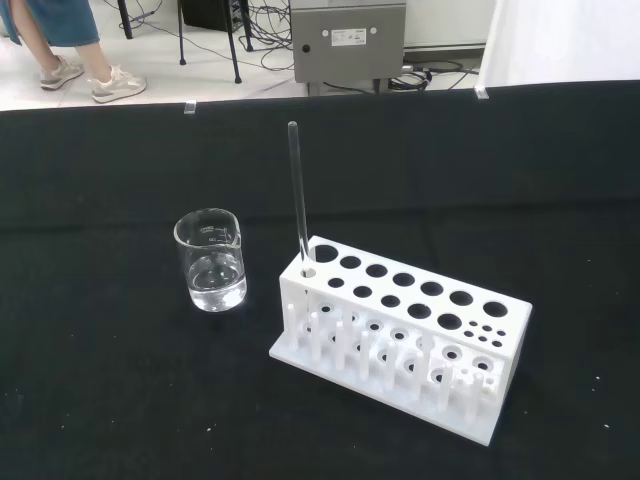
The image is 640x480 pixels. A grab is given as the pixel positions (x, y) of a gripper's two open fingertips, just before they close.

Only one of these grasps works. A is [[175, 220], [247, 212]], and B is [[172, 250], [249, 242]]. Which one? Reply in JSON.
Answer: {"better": "B", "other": "misses"}

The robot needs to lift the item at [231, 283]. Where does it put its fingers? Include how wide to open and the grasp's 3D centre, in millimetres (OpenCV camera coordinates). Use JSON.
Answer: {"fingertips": [[169, 256], [250, 240]], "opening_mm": 88, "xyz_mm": [-122, 8, 659]}

